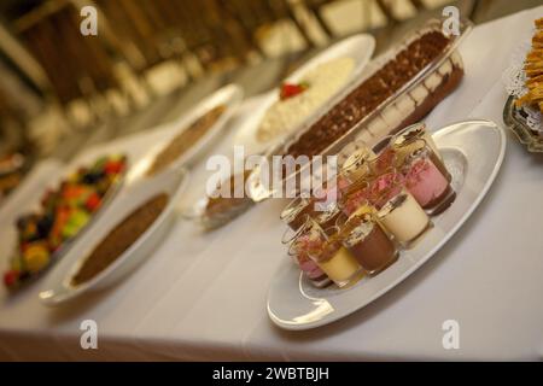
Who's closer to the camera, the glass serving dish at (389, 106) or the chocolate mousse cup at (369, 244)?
The chocolate mousse cup.
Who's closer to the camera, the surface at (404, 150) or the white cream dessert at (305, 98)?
The surface at (404, 150).
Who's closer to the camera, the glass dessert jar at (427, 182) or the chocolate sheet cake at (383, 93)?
The glass dessert jar.
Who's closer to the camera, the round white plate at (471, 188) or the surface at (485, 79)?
The round white plate at (471, 188).
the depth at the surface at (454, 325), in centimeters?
93.2 centimeters.
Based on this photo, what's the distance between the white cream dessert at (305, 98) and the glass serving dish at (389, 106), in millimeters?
311 millimeters.
